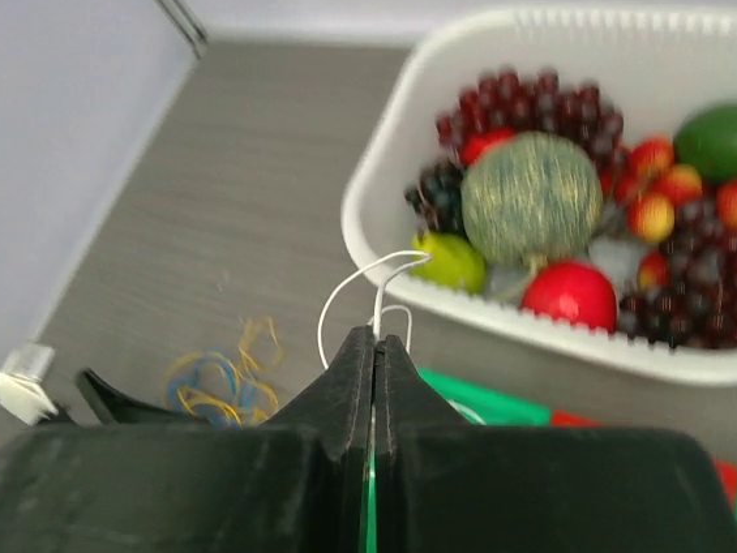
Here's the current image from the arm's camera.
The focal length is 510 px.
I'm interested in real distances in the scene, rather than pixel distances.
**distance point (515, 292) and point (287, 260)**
Somewhere around 27.4 centimeters.

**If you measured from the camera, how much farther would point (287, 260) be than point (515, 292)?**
Around 15.5 centimeters, I think.

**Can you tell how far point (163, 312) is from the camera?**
The camera is 62.9 centimeters from point (163, 312).

